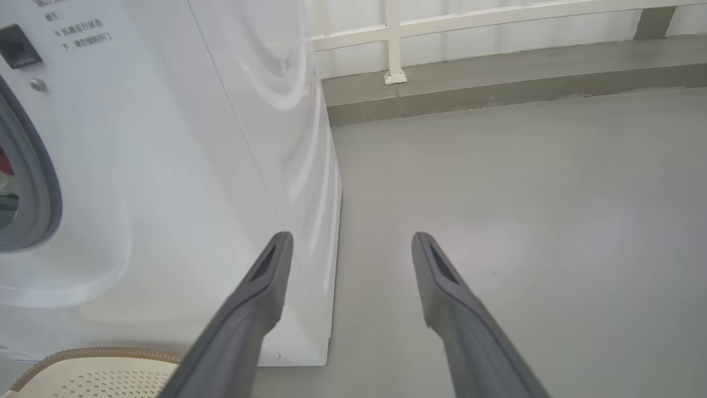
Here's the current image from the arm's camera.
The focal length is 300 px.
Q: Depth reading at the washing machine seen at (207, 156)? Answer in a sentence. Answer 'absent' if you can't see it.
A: The washing machine seen at (207, 156) has a depth from the camera of 189mm.
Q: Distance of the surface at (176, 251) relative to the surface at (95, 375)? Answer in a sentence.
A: The distance of the surface at (95, 375) from the surface at (176, 251) is about 329mm.
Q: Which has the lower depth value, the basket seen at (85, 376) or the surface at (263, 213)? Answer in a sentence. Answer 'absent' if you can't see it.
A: From the camera's viewpoint, the closer of the basket seen at (85, 376) and the surface at (263, 213) is the surface at (263, 213).
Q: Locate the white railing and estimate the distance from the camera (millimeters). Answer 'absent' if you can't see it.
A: (502, 9), 890mm
